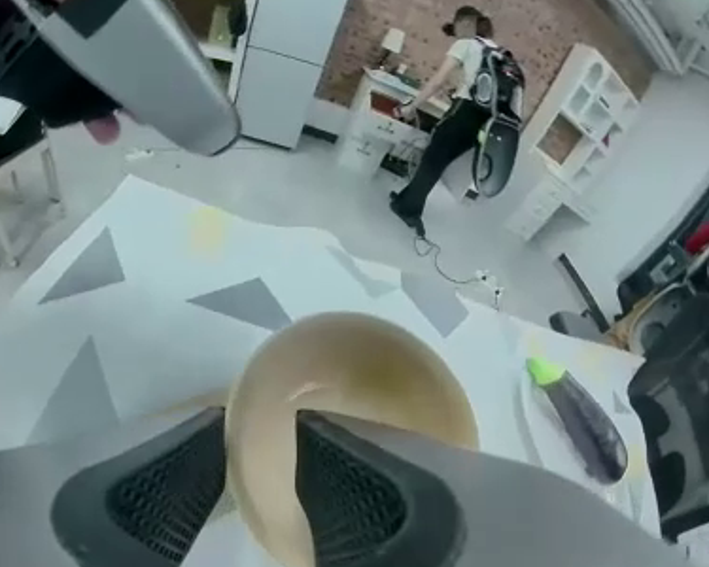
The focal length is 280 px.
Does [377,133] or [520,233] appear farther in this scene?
[520,233]

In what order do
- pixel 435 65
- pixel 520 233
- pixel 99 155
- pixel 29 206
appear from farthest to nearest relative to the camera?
pixel 520 233 → pixel 435 65 → pixel 99 155 → pixel 29 206

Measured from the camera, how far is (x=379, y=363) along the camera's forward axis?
0.150m

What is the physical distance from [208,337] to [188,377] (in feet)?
0.092

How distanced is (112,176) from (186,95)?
1753mm

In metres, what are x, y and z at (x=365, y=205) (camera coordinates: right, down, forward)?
(0.091, -0.536, 1.978)

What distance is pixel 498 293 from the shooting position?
196.2 centimetres

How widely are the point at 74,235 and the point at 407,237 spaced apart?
1.879 meters

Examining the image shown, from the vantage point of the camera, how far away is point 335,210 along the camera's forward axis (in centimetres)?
177.8

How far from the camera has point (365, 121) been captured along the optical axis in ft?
6.186

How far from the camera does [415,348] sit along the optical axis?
5.91 inches

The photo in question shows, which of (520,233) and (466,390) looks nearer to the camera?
(466,390)

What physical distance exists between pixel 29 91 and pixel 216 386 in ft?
0.575

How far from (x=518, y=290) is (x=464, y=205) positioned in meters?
0.974

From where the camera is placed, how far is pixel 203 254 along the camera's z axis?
0.189 metres

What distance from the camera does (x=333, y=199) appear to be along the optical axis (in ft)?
6.098

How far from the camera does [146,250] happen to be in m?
0.166

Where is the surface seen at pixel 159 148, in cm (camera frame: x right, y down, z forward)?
(-122.1, -90.6, 145.8)

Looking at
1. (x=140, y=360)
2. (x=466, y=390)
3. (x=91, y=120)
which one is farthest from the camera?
(x=466, y=390)

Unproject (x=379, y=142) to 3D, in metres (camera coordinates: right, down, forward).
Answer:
(0.226, -1.057, 2.102)

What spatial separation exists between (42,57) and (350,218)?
177.5 cm

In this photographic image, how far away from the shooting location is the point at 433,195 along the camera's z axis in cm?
255.7

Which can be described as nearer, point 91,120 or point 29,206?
point 91,120
